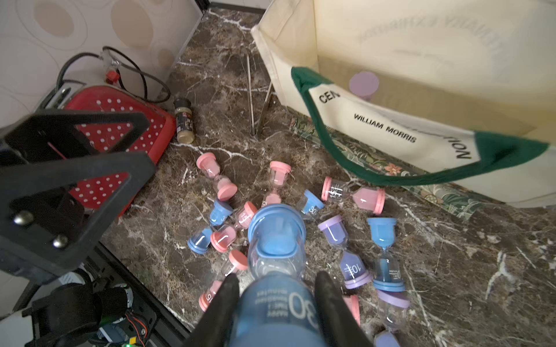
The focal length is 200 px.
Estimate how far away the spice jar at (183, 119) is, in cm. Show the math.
True size ≈ 11.3 cm
Opposite edges: (182, 97), (186, 143)
Size in the image = √((186 - 182)² + (143 - 97)²) = 46 px
Depth = focal length · true size / size in the image = 200 · 11.3 / 46 = 49.1 cm
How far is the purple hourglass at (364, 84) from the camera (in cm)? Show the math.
True size ≈ 4.4 cm
Opposite edges: (353, 75), (375, 92)
Size in the image = √((375 - 353)² + (92 - 75)²) = 28 px
Depth = focal length · true size / size in the image = 200 · 4.4 / 28 = 31.4 cm
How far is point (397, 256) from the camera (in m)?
0.324
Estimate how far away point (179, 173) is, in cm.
48.5
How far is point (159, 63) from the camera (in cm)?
61.5
